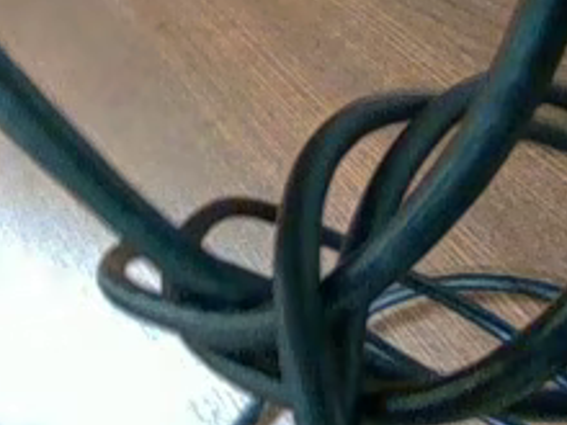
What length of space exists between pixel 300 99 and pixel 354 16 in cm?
5.2

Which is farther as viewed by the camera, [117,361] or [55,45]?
[55,45]

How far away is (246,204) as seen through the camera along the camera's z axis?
36.4 centimetres

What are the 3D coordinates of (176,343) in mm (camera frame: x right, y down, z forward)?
(-44, 55, 351)

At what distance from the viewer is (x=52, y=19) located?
576 mm

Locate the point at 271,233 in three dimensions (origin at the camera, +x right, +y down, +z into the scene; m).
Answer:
(-0.005, 0.009, 0.357)

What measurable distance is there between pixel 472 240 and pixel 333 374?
0.219 meters

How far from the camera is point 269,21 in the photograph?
445 mm

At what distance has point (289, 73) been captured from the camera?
0.412 metres

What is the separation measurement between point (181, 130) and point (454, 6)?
0.489 feet

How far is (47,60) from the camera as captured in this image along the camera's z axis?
1.797 ft

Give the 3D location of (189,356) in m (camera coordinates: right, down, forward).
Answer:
(-0.038, 0.059, 0.342)

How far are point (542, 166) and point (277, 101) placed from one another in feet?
0.474

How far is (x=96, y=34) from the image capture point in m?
0.533

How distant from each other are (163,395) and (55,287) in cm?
10.5

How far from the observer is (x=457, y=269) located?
0.298 metres

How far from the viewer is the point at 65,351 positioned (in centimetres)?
38.3

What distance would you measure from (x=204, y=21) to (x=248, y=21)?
35mm

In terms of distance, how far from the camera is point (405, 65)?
0.371m
